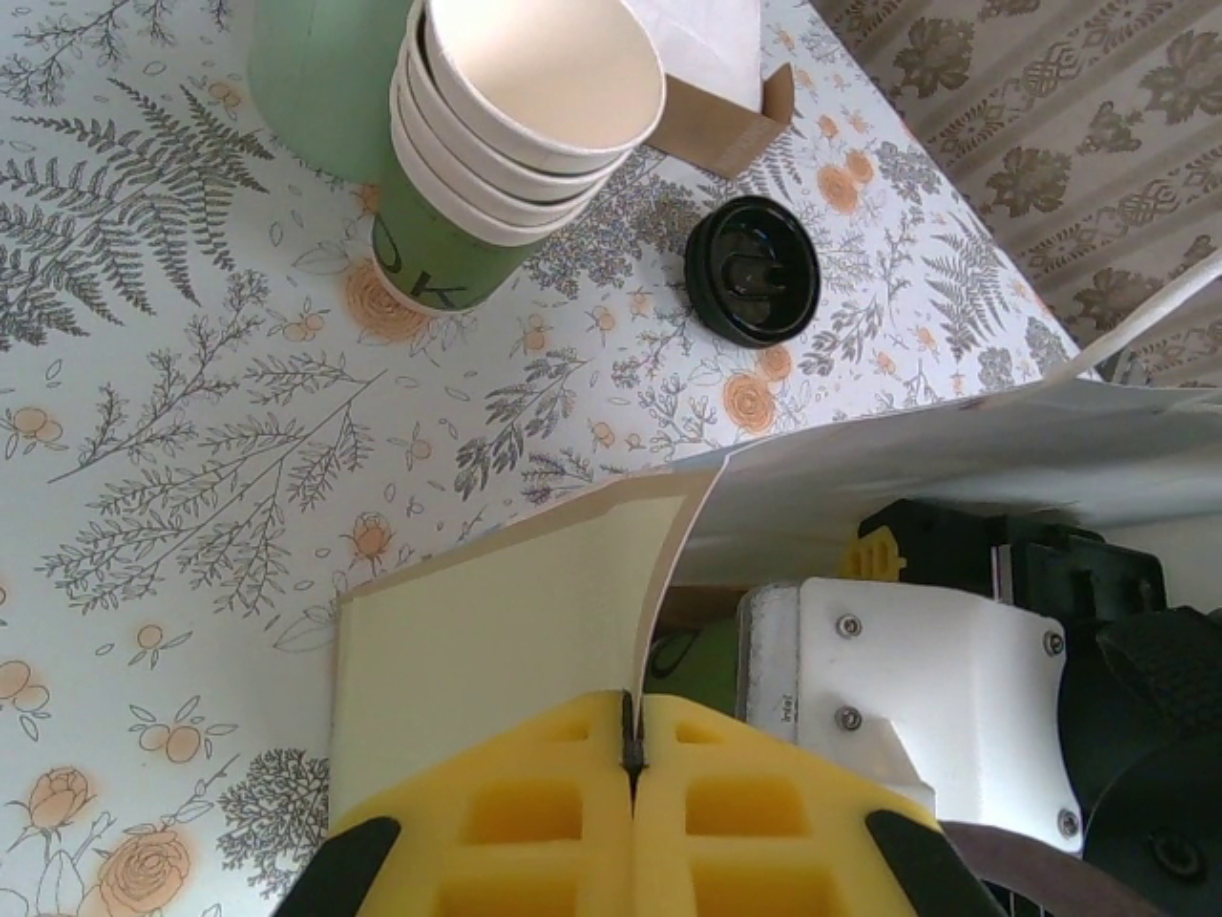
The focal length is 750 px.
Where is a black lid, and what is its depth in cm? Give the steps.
Position in the image: (749, 268)
Edge pixels: (752, 197), (752, 346)
Size in the image = 346 - 197 = 149 px
Actual size ≈ 9.2 cm
Distance from the camera = focal length * actual size / size in the image = 750 * 9.2 / 149 = 46.3 cm
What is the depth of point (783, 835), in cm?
7.0
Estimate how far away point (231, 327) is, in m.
0.327
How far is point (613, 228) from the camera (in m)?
0.448
